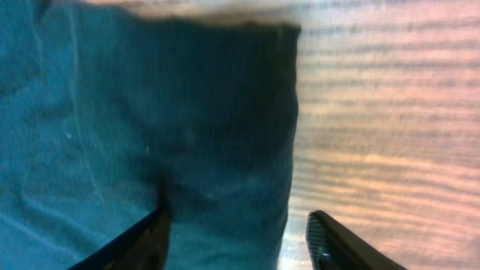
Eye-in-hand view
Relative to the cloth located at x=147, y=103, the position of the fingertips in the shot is lower.
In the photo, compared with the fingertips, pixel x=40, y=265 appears lower.
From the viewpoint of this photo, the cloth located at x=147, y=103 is 5 inches away.
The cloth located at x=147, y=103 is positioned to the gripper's left.
